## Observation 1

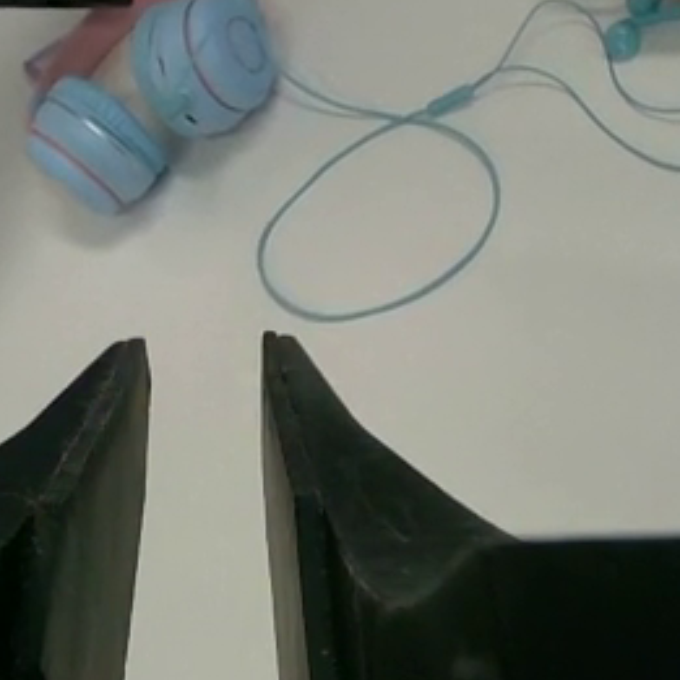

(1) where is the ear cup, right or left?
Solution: left
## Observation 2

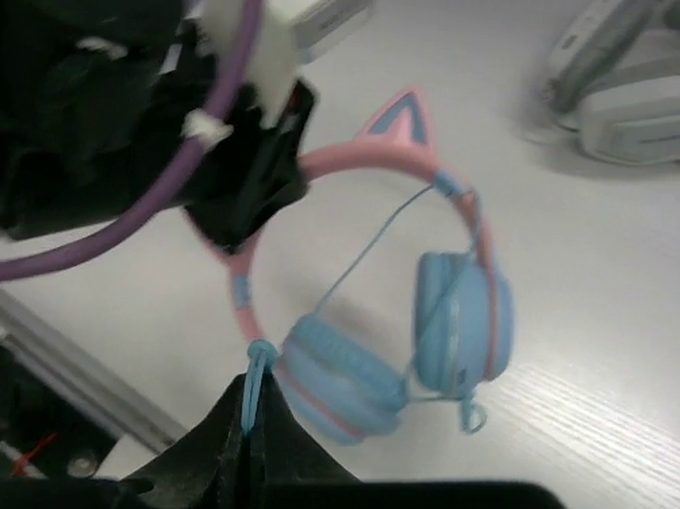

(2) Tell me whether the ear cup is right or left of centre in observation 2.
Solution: right
